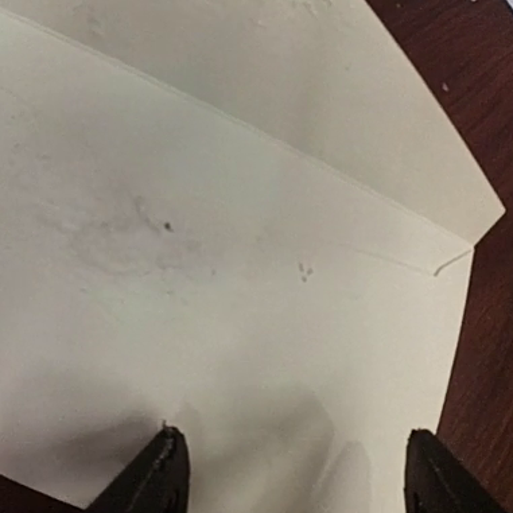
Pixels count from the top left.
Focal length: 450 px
how much left or right till im lined up with the envelope seen at x=162, y=187
Measure in centimeters.

Left: 3 cm

